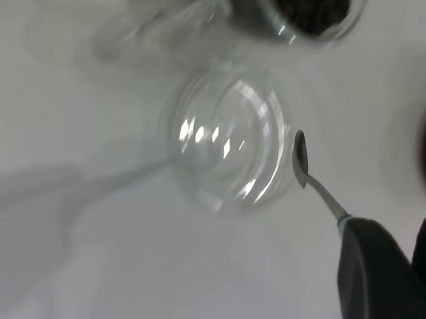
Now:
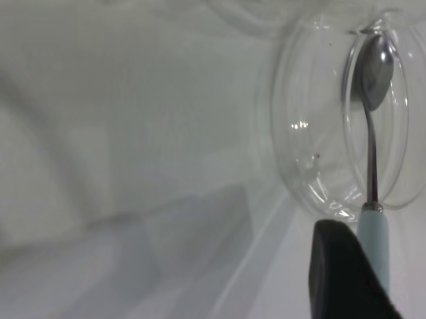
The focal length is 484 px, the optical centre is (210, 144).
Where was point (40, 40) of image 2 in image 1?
[80, 89]
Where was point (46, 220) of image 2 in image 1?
[86, 179]
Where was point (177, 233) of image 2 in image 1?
[160, 189]
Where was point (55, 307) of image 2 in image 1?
[92, 223]
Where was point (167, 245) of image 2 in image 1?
[153, 195]
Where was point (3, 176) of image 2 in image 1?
[65, 157]
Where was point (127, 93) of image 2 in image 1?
[126, 112]
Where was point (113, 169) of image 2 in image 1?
[120, 153]
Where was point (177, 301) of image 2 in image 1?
[161, 226]
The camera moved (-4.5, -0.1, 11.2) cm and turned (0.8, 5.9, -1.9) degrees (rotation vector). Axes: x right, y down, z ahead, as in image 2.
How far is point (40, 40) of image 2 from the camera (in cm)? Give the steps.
Same point in image 1: (80, 89)
Lens distortion: small
Corrected for the turn = (80, 89) rotated by (-0.8, -5.9, 1.9) degrees = (27, 89)
Parallax in y = 89 − 40 = 49 px
Pixels from centre = 89 − 144 = -55 px
Depth = (focal length × move down − pixels from centre × move ahead) ÷ parallax = (484 × (-0.1) − (-55) × 11.2) ÷ 49 = (-48.4 − (-616)) ÷ 49 = 567.6 ÷ 49 = 11.6 cm
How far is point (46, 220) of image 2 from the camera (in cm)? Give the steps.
Same point in image 1: (86, 179)
Lens distortion: small
Corrected for the turn = (86, 179) rotated by (-0.8, -5.9, 1.9) degrees = (30, 182)
Parallax in y = 182 − 220 = -38 px
Pixels from centre = 182 − 144 = 38 px
Depth = (focal length × move down − pixels from centre × move ahead) ÷ parallax = (484 × (-0.1) − 38 × 11.2) ÷ (-38) = (-48.4 − 425.6) ÷ (-38) = -474 ÷ (-38) = 12.5 cm
